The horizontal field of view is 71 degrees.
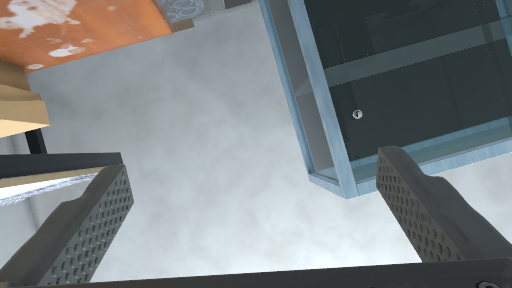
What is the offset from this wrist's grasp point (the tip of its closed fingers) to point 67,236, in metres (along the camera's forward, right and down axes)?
(-0.049, -0.058, 0.015)

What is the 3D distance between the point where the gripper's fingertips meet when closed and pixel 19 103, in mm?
454

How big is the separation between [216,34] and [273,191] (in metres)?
0.84

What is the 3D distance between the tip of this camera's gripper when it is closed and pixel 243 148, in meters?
1.67

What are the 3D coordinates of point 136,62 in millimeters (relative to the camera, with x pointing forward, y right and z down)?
(1820, -601, -410)

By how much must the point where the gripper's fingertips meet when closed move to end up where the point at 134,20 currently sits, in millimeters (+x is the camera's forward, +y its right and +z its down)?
(327, -163, -181)

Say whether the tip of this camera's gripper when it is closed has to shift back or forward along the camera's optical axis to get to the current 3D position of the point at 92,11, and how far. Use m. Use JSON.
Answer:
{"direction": "forward", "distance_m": 0.270}

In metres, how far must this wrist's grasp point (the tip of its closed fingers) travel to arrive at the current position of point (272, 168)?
1.67

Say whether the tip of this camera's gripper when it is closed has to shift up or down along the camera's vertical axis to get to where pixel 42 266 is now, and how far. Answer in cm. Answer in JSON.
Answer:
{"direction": "down", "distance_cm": 2.0}

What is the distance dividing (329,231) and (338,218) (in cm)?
8.0

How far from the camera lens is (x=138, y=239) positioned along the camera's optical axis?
1.81m

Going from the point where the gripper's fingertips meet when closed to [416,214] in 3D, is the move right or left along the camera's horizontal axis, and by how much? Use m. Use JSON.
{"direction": "right", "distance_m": 0.055}

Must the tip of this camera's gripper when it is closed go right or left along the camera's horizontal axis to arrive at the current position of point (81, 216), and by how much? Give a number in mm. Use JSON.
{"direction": "left", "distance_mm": 58}

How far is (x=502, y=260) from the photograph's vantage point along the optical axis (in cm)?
7.3

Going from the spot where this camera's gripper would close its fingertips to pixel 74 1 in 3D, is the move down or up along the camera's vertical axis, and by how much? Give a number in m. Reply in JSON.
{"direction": "up", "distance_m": 0.172}

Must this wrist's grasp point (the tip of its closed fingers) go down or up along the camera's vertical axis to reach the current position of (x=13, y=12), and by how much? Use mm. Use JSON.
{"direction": "up", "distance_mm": 155}

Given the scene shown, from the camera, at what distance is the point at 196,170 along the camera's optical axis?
1819mm

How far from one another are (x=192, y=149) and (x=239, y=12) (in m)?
0.73

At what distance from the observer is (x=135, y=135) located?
1.81 meters

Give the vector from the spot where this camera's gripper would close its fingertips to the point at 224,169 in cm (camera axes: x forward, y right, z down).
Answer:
(166.0, -15.7, 11.4)
